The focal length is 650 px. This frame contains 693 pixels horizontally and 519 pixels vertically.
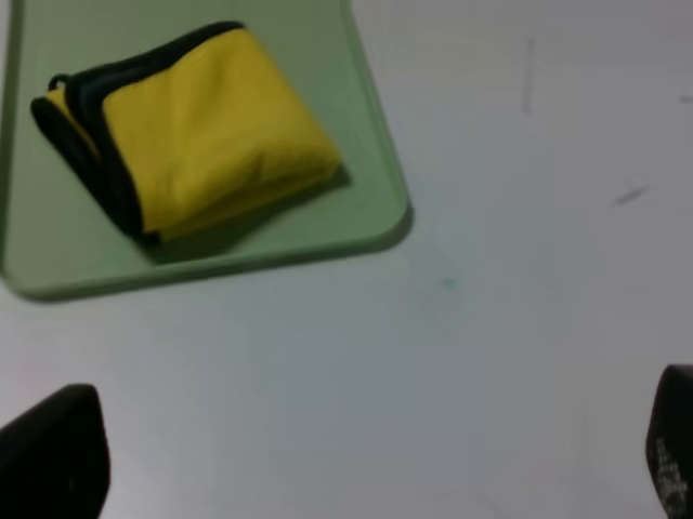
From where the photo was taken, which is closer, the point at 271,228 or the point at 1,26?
the point at 271,228

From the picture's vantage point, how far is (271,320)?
1.315ft

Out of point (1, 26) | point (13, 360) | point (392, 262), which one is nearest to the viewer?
point (13, 360)

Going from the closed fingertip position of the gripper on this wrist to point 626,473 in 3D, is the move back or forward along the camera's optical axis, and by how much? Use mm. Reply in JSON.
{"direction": "back", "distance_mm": 21}

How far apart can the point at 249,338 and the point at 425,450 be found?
12.1cm

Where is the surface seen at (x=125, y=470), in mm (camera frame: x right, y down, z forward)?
(-34, 31, 100)

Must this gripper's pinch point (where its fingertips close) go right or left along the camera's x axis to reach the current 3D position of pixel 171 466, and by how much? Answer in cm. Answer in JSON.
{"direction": "left", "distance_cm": 3.6}

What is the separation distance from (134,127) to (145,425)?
34.1 cm

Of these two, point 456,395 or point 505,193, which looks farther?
point 505,193

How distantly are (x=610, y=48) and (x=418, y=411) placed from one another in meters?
0.366

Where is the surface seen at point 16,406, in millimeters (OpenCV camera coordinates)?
(-183, 78, 362)

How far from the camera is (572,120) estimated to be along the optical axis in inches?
20.01

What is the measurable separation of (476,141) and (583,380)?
19.3 cm

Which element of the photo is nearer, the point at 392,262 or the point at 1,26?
the point at 392,262

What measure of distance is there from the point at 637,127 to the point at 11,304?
1.495 feet

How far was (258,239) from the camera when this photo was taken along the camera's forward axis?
16.86 inches

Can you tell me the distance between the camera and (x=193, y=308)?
401mm

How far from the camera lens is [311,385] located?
0.381m

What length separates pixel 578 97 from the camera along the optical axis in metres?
0.522

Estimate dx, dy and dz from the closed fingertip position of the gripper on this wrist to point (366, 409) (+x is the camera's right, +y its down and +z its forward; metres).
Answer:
(0.005, 0.053, 0.252)

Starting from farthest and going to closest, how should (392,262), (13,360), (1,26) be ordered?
(1,26) > (392,262) > (13,360)

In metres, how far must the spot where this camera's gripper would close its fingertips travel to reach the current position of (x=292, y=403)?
0.258

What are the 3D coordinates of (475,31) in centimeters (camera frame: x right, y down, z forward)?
(10.4, -19.5, 55.5)

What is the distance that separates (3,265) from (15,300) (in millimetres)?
26

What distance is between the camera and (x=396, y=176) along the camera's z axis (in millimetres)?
454

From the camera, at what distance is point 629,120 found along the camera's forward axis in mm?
513

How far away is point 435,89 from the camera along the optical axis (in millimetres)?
516
